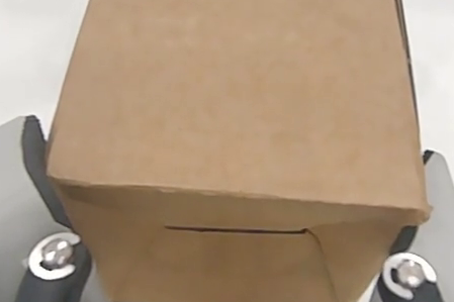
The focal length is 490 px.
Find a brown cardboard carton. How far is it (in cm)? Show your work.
Pixel: (239, 90)
Edge pixels: (59, 100), (419, 126)
Apparent size = √((419 − 59)² + (126 − 100)²) = 361 px
Physical size ≈ 7.8 cm
Distance = focal length × physical size ÷ apparent size = 490 × 7.8 ÷ 361 = 10.6 cm
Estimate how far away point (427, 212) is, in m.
0.095
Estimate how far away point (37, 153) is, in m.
0.098
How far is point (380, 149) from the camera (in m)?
0.100
